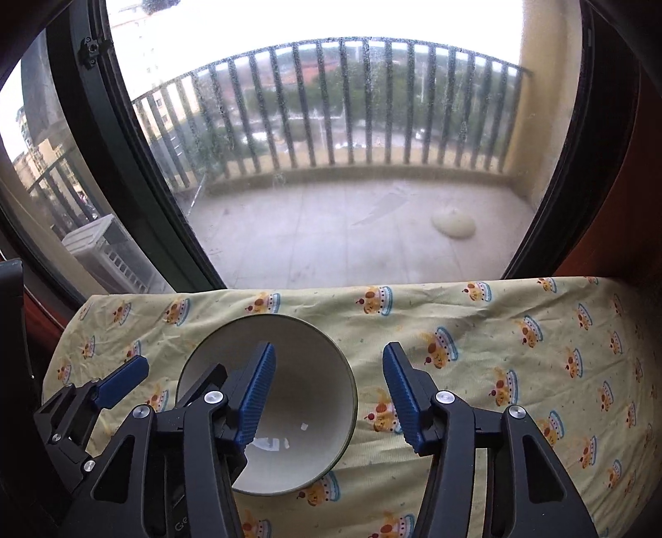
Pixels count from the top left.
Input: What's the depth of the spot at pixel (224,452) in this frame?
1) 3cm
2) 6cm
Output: 2) 6cm
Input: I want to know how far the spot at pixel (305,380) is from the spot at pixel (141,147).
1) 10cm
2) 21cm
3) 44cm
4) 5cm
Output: 3) 44cm
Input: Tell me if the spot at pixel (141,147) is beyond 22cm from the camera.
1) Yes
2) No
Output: 1) Yes
